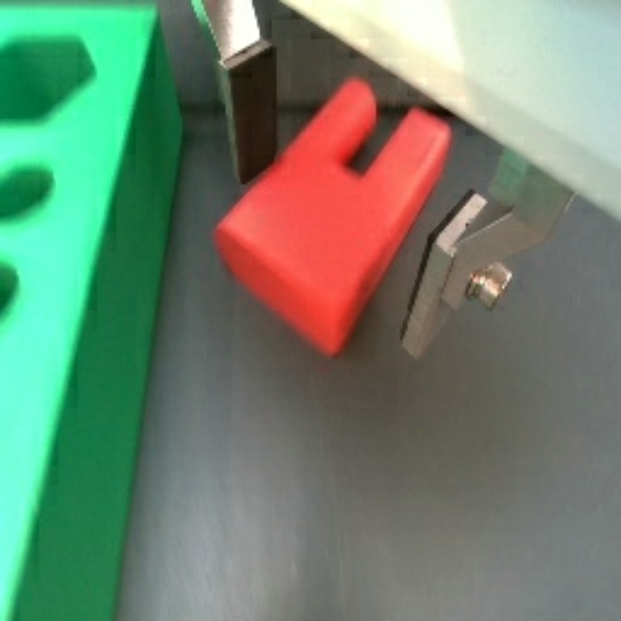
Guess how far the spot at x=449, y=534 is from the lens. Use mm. 125
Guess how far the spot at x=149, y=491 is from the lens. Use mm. 129
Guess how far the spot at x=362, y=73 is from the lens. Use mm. 210
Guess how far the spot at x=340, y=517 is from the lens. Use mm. 127
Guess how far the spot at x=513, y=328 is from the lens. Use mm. 161
